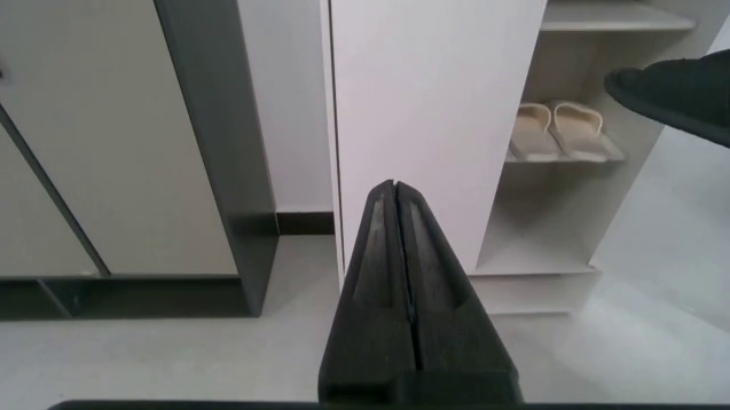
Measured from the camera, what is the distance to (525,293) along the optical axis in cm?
77.9

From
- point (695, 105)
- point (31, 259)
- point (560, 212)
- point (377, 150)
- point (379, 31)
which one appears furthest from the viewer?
point (560, 212)

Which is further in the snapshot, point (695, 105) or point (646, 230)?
point (646, 230)

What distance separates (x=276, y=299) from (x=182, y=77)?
1.687ft

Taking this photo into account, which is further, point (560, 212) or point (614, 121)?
point (560, 212)

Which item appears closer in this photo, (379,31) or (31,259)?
(379,31)

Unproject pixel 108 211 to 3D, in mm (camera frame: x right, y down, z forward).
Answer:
(-399, 10, 593)

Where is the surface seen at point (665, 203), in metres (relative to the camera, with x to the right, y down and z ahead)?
(0.442, -0.002, 0.566)

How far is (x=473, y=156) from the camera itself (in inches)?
21.23

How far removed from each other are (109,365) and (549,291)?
2.849ft

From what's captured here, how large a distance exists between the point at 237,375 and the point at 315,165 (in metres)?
0.448

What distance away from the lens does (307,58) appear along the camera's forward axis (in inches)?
27.99

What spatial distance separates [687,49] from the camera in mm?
494

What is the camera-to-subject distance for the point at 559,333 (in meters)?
0.758

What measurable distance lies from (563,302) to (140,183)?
78.9 centimetres

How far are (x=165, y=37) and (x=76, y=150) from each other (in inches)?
8.96

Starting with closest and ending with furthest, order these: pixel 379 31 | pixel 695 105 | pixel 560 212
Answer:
1. pixel 695 105
2. pixel 379 31
3. pixel 560 212

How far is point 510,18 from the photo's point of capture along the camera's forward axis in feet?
1.402

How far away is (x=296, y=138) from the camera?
2.663ft

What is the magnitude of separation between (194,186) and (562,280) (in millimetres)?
704

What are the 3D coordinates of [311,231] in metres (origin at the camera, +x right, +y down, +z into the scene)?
(-0.138, 0.068, 0.972)

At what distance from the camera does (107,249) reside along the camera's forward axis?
2.118 ft

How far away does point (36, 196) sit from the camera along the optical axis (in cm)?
57.6
